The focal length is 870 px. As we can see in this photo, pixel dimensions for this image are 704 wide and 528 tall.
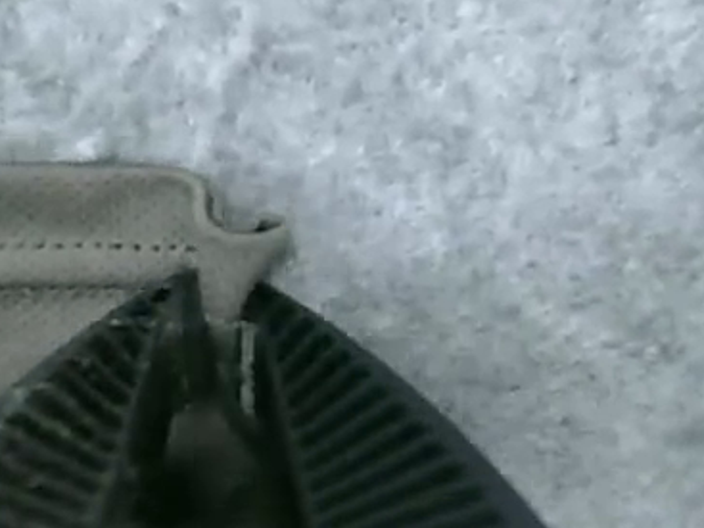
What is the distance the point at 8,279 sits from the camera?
0.390 feet

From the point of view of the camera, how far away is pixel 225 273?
0.396 feet

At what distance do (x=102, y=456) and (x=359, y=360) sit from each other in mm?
33

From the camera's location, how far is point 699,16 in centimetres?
11.8

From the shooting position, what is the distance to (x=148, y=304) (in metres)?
0.117

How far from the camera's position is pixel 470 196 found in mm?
123

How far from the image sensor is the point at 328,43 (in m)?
0.115

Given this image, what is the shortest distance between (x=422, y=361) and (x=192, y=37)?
0.058 metres

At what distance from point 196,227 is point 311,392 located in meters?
0.028

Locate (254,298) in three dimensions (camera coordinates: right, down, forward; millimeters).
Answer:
(-14, 5, 122)

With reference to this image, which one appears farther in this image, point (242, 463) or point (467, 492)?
point (242, 463)

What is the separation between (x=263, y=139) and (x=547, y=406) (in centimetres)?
5.8

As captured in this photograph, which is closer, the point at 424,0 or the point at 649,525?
the point at 424,0

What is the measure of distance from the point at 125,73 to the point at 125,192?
16 mm

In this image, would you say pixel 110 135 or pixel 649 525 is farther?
pixel 649 525

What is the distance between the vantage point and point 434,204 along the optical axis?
123 millimetres

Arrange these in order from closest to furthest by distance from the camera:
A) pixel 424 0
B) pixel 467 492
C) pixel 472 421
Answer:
pixel 467 492, pixel 424 0, pixel 472 421

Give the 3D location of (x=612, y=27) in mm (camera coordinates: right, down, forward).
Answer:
(35, -31, 117)

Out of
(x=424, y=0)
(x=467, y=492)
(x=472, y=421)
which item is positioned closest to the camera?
(x=467, y=492)

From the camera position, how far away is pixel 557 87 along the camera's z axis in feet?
0.391

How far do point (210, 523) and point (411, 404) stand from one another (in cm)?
4.5

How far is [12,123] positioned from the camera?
0.116 meters

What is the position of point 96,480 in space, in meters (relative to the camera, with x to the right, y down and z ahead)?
(-0.027, 0.023, 0.093)
